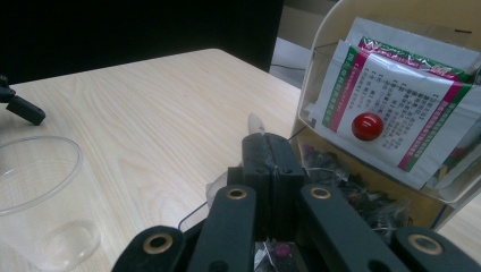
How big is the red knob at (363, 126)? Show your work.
Real size ≈ 1.7 cm
Opposite edges: (352, 126), (382, 126)
Apparent size = 382 − 352 = 30 px
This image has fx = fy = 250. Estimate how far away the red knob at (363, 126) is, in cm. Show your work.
Distance = focal length × real size / apparent size = 250 × 1.7 / 30 = 14.2 cm
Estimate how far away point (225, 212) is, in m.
0.06
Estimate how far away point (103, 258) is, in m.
0.21
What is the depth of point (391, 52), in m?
0.15
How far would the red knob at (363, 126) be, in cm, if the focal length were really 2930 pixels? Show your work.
Distance = focal length × real size / apparent size = 2930 × 1.7 / 30 = 166.0 cm
